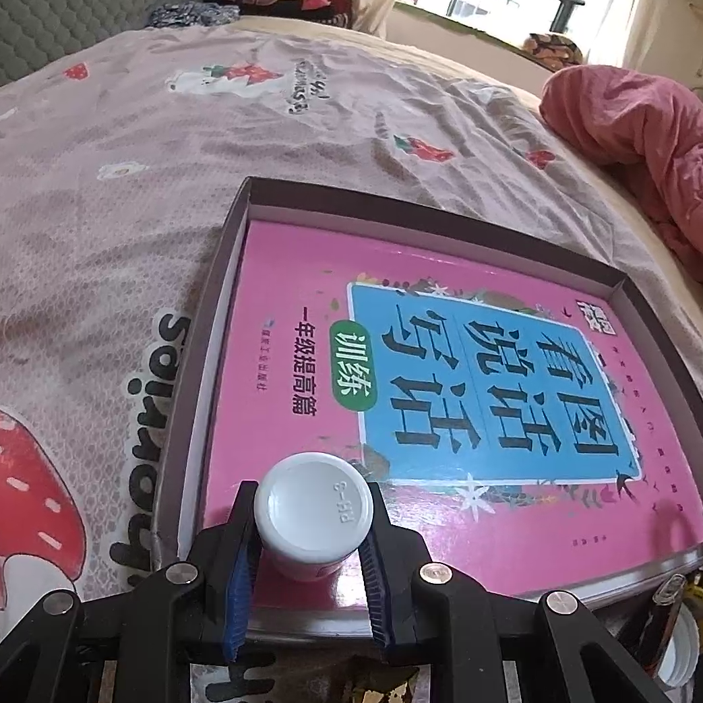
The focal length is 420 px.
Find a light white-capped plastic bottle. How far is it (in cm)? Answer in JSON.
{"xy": [309, 515], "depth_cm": 9.0}
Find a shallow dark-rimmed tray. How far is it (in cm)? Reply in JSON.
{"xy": [212, 302], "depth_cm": 16.6}
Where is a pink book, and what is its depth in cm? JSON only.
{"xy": [293, 302], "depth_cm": 20.2}
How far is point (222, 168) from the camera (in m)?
0.280
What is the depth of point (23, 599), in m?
0.091
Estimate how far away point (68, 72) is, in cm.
37.1
